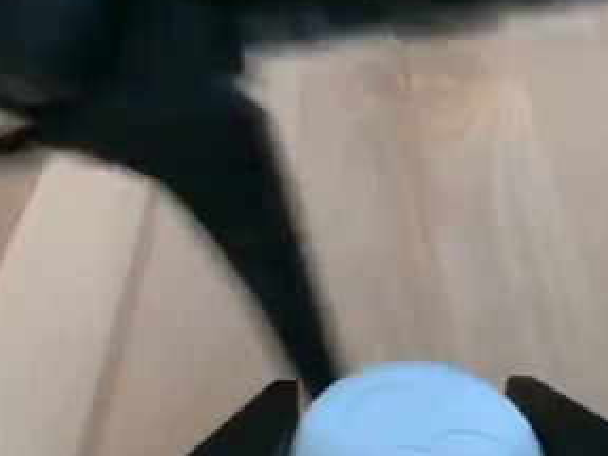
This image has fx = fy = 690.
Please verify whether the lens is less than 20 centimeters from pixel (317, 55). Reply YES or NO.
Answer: NO.
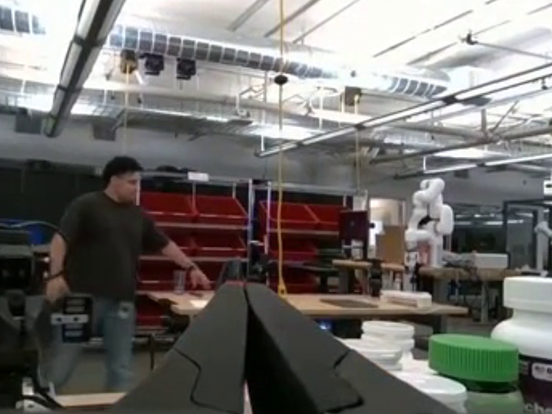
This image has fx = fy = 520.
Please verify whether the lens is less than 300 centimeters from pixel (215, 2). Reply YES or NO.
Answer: NO.
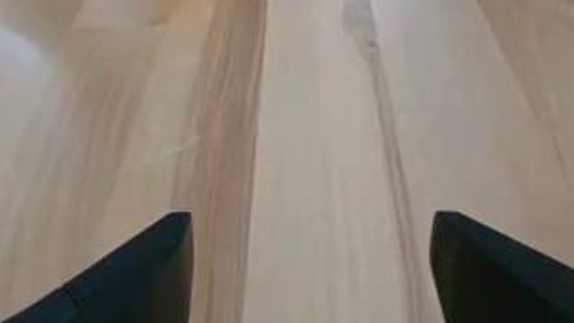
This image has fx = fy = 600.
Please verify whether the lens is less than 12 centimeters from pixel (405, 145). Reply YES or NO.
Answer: NO.
